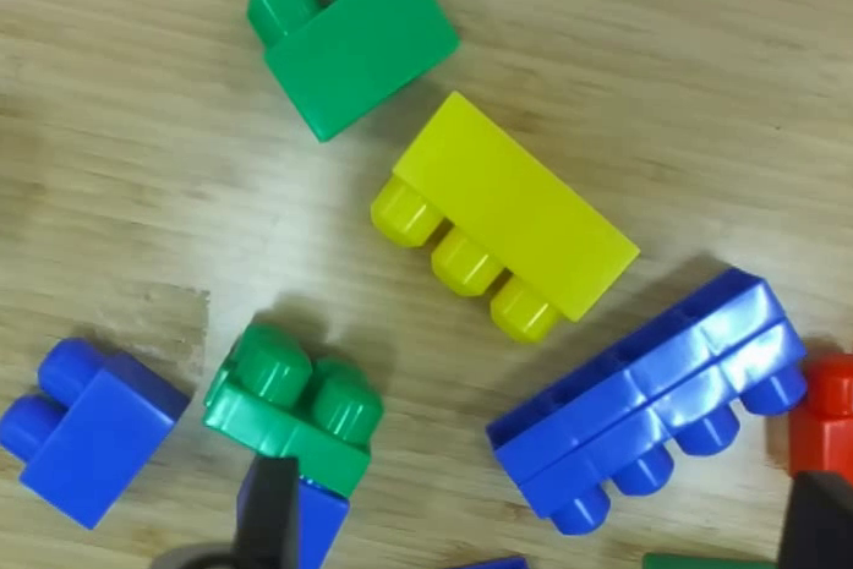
[INFO] breadth of the blue brick at (x=85, y=432): 68 mm
